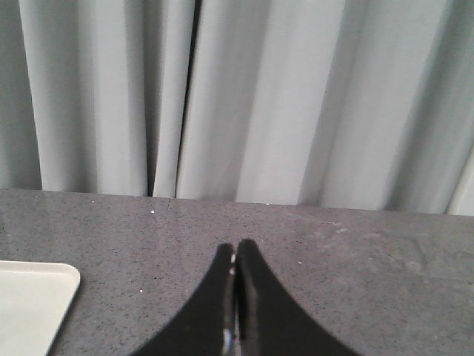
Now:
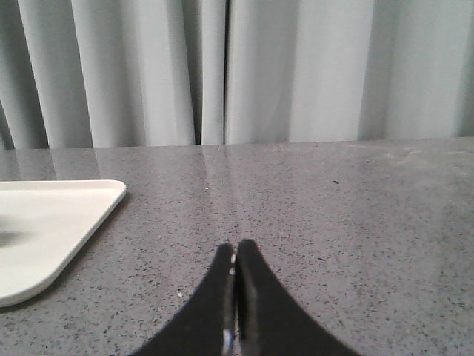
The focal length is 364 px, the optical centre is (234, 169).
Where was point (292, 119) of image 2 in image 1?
[241, 176]
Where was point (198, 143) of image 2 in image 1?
[150, 194]
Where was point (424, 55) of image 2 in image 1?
[360, 140]
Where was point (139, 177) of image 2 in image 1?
[91, 249]
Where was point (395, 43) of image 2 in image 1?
[338, 126]
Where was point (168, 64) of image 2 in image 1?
[126, 124]
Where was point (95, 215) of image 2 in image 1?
[50, 314]
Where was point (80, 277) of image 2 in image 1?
out of view
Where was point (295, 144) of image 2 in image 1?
[240, 205]
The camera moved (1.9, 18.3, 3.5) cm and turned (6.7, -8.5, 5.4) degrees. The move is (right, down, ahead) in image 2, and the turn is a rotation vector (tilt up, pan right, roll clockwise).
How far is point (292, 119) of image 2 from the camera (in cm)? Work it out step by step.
Same point in image 1: (241, 176)
Lens distortion: small
Corrected for the turn = (241, 176) rotated by (-6.7, 8.5, -5.4) degrees = (299, 216)
Shift in y = 216 - 119 = 97 px
Pixels from centre = 216 - 169 = 47 px
Depth = (focal length × move down - pixels from centre × move ahead) / shift = (364 × 18.3 - 47 × 3.5) / 97 = (6661.2 - 164.5) / 97 = 6496.7 / 97 = 67.0 cm
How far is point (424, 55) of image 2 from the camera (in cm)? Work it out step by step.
Same point in image 1: (360, 140)
Lens distortion: small
Corrected for the turn = (360, 140) rotated by (-6.7, 8.5, -5.4) degrees = (422, 167)
Shift in y = 167 - 55 = 112 px
Pixels from centre = 167 - 169 = -2 px
Depth = (focal length × move down - pixels from centre × move ahead) / shift = (364 × 18.3 - (-2) × 3.5) / 112 = (6661.2 - (-7)) / 112 = 6668.2 / 112 = 59.5 cm
